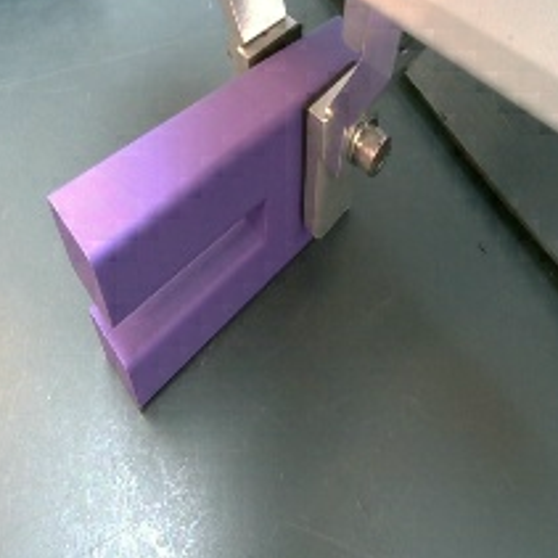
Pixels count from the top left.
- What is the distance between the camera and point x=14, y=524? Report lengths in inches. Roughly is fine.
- About 4 in.
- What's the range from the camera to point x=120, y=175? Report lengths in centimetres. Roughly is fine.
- It's about 10 cm away.
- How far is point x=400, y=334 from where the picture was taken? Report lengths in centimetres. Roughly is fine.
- It's about 15 cm away.
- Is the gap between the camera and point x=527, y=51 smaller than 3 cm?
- Nope
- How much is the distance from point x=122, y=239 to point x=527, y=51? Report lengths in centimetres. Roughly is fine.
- Around 8 cm, point to point.
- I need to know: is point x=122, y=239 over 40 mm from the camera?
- Yep
